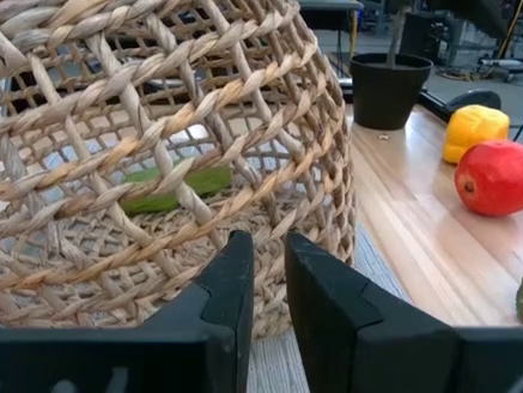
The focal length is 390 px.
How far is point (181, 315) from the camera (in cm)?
6.2
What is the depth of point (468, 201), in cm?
39.3
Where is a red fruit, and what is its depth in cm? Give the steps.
Location: (498, 173)
Endpoints: (499, 140), (499, 216)
Apparent size = 216 - 140 = 76 px
Physical size ≈ 7.4 cm
Depth = focal length * physical size / apparent size = 390 * 7.4 / 76 = 38.0 cm
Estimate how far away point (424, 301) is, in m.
0.288
